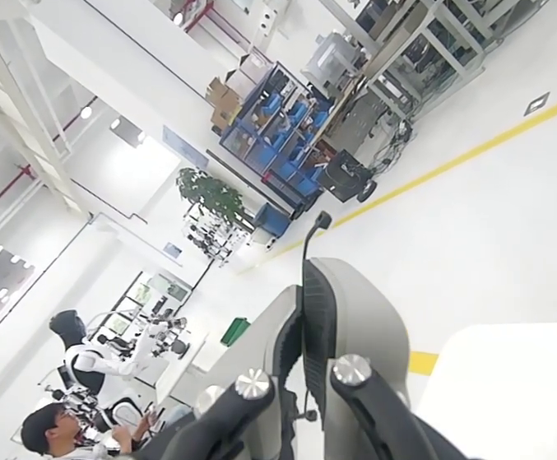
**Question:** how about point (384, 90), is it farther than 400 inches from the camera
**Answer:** Nope

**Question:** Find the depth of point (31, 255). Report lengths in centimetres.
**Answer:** 654.8

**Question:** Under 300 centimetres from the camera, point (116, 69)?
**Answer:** Nope

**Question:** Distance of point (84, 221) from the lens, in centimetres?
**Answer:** 702.6

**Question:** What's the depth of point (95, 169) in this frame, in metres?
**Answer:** 7.024

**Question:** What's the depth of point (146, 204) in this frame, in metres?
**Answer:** 7.043

